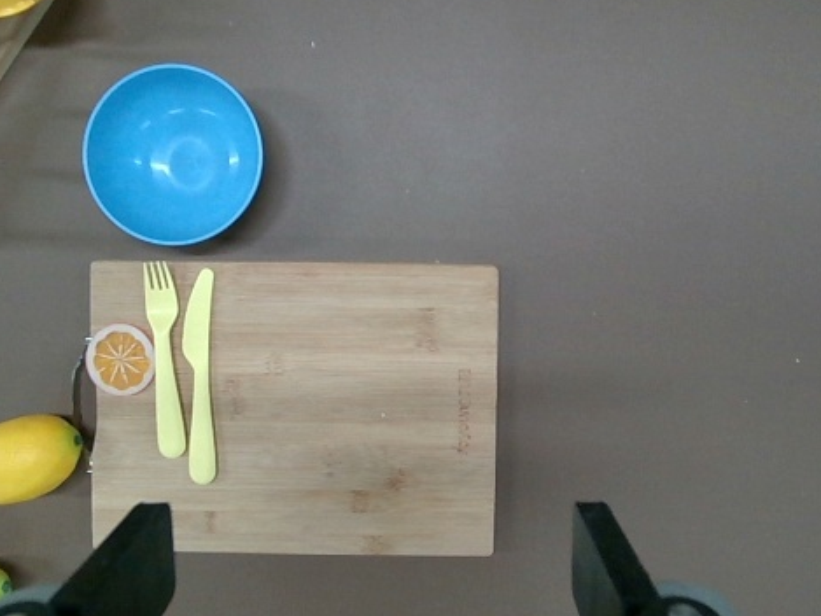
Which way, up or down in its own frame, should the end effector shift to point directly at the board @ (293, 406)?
down
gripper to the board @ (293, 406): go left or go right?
left
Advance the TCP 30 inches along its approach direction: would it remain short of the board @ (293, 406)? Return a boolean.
false
